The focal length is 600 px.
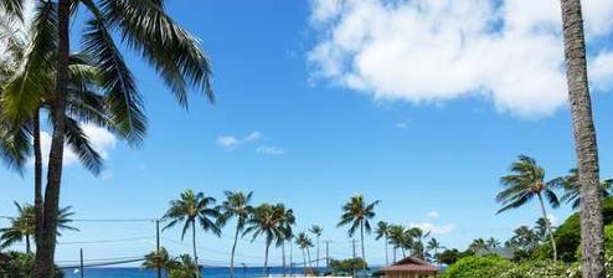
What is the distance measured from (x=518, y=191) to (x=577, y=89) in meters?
47.3

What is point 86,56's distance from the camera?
13.6 metres

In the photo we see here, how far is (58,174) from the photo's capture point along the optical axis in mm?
10630

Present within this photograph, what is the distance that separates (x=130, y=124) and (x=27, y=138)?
7644 millimetres

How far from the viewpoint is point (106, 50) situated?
1303 centimetres

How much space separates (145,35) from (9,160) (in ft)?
42.8

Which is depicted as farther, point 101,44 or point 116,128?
point 116,128

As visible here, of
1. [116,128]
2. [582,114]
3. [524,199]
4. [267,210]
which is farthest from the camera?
[267,210]

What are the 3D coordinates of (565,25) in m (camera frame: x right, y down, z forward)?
(3.57, -1.57, 8.33)

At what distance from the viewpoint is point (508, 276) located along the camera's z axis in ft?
90.8

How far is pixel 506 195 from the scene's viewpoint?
53.1 m

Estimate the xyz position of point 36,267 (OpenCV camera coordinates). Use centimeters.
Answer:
(-487, 232, 1062)

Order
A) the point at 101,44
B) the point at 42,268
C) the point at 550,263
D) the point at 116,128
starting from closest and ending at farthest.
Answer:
the point at 42,268 < the point at 101,44 < the point at 116,128 < the point at 550,263

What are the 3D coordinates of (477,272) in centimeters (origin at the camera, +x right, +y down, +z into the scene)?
(1118, 875, 3938)

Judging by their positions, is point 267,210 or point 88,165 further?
point 267,210

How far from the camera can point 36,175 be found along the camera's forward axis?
53.0 ft

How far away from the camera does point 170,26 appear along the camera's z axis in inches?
433

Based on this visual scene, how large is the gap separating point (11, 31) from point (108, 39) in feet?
6.27

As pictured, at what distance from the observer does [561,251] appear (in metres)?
45.3

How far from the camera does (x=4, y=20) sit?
36.6 feet

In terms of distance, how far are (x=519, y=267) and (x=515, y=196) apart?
2486cm

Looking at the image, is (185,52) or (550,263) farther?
(550,263)

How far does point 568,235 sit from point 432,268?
109 feet
